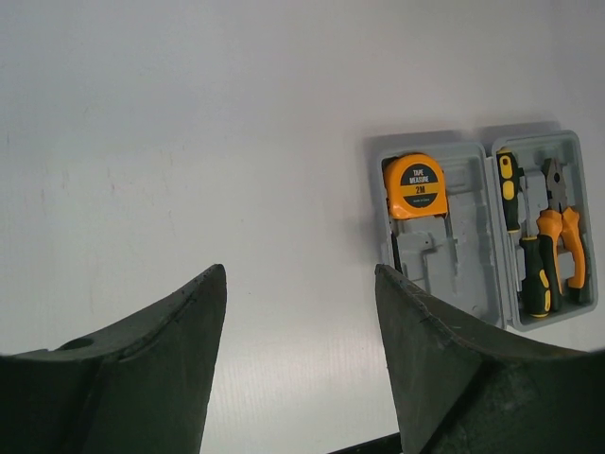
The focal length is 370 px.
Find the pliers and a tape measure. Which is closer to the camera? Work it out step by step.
Pliers: at (560, 219), depth ≈ 38.7 cm
Tape measure: at (414, 180), depth ≈ 33.6 cm
Depths: 33.6 < 38.7
Closer: tape measure
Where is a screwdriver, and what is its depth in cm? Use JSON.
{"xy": [534, 286], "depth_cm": 37.9}
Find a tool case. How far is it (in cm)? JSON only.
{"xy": [460, 255], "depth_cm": 36.5}
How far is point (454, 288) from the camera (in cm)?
36.2
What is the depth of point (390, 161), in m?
0.347
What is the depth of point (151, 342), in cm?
7.7
